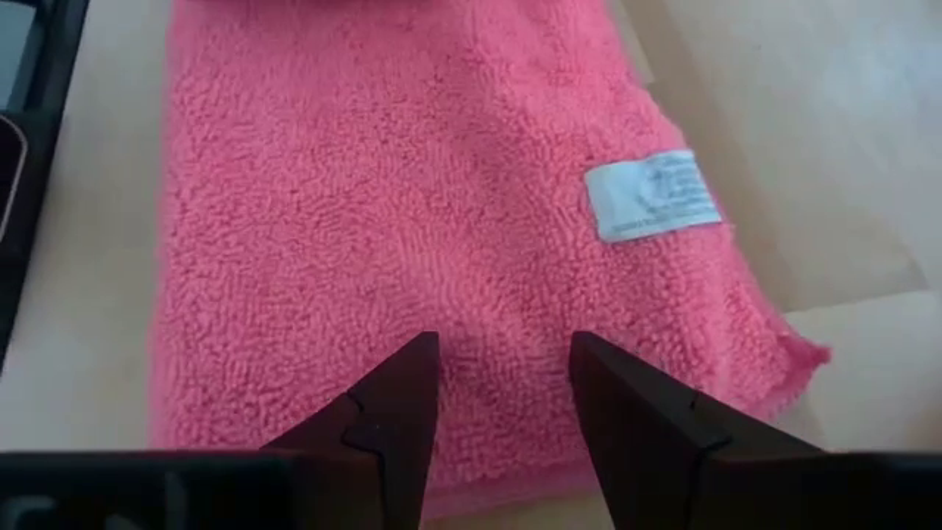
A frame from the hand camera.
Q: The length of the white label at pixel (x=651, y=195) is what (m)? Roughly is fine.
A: 0.03 m
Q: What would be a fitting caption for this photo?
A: A robot gripper hovers over a pink terry cloth lying on a pale surface.
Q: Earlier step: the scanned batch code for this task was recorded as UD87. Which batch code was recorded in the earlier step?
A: UD87
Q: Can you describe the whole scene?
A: A fuzzy pink cloth with a pale tag near its right edge lies on a light tan surface. Two dark gripper fingers reach in from the bottom of the view. Part of a black object shows at the left edge.
